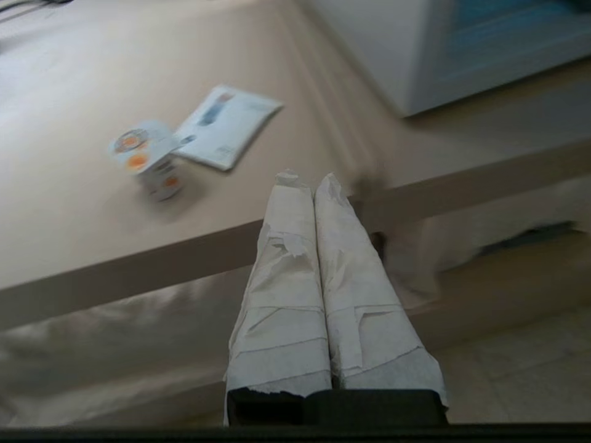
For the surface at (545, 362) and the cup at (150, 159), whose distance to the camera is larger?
The surface at (545, 362)
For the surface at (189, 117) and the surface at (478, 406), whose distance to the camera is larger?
The surface at (478, 406)
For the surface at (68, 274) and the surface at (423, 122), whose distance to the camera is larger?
The surface at (423, 122)
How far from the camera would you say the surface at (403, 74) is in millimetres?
~419 millimeters
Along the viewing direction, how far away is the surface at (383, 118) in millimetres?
~472 millimeters
